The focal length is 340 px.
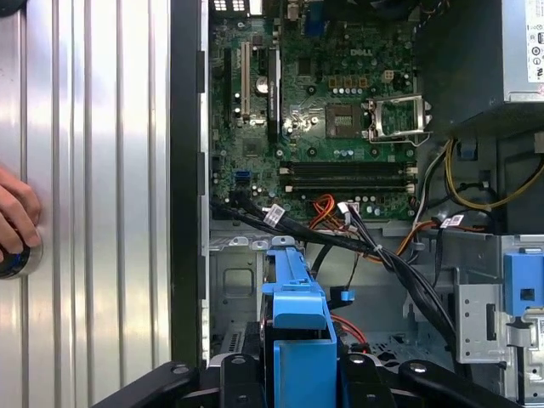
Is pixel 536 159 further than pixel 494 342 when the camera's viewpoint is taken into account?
Yes

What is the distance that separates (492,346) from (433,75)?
280 mm

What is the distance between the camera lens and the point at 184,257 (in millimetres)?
241

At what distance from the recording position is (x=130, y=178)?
41.7cm

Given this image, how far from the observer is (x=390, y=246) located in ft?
1.355

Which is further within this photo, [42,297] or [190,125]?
[42,297]

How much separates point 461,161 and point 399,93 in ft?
0.376

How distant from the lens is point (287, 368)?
0.110m

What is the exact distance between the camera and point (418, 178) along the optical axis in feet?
1.348

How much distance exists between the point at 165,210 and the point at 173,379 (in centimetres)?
33.6

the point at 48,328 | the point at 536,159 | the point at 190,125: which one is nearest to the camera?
the point at 190,125

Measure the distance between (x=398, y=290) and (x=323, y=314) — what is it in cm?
34.2

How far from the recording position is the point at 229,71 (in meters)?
0.397

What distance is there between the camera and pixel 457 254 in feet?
1.040

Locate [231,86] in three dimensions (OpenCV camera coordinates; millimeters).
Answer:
(-45, -143, 397)

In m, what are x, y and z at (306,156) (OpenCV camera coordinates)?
(0.043, -0.061, 0.402)

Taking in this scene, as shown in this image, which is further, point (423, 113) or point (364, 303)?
point (364, 303)

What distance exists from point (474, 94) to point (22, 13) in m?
0.531

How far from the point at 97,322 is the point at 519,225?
1.675 feet

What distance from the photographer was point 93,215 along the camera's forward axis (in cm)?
41.6

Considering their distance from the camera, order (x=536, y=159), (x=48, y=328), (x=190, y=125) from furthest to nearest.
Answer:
(x=48, y=328) > (x=536, y=159) > (x=190, y=125)

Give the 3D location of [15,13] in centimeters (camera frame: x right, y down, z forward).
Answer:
(-31.9, -24.4, 42.0)

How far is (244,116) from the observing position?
39.6 cm
